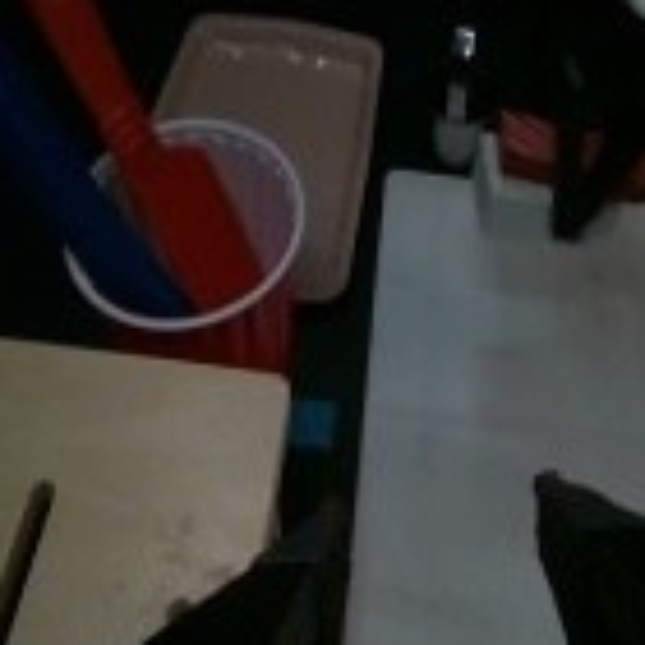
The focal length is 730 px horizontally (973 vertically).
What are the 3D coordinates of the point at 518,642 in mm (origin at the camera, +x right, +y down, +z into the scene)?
(88, 108, 309)

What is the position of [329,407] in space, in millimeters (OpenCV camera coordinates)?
(4, 34, 380)

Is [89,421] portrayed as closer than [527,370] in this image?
Yes

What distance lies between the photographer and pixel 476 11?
1.870 feet

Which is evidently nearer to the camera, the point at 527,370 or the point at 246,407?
the point at 246,407

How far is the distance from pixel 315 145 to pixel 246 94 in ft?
0.203

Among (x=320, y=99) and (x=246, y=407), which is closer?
(x=246, y=407)

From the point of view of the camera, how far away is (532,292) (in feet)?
1.372

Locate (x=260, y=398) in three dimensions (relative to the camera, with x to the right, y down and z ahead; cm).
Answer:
(-2.1, 2.0, 25.4)

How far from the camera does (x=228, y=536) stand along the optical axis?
0.747ft

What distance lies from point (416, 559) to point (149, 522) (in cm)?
14.6

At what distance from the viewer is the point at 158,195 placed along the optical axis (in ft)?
1.087

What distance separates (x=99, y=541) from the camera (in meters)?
0.229

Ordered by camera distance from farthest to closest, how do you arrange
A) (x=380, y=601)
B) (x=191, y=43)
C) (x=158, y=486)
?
(x=191, y=43), (x=380, y=601), (x=158, y=486)

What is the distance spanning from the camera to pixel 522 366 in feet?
1.281

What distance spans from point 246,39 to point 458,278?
22.3 centimetres

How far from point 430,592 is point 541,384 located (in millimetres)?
114

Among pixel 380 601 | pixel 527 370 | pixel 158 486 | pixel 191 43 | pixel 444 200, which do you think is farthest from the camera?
pixel 191 43

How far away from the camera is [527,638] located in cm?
31.0

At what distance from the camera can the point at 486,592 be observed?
323 millimetres

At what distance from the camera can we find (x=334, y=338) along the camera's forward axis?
1.326 feet

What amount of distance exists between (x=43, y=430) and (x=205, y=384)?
52 millimetres

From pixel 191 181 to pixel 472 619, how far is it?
0.640ft
